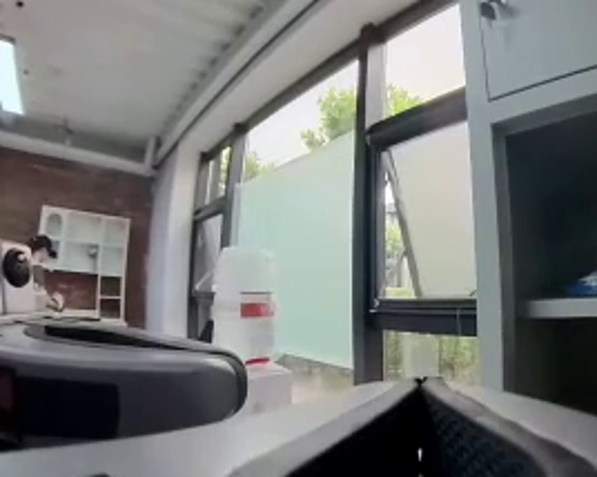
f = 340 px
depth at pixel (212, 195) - 352 centimeters.
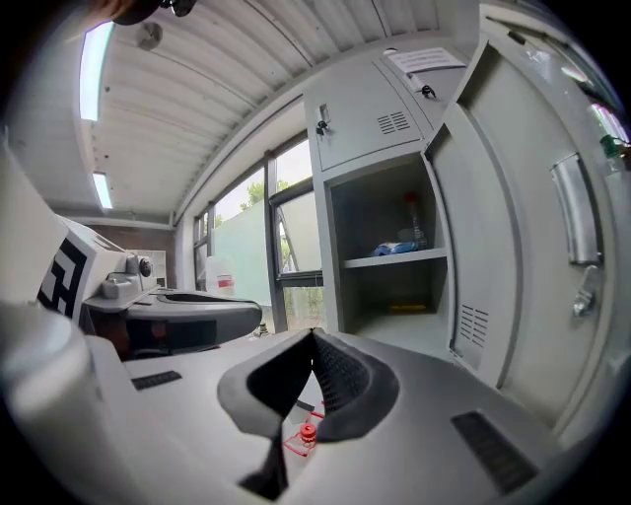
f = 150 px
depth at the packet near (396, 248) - 35 centimeters.
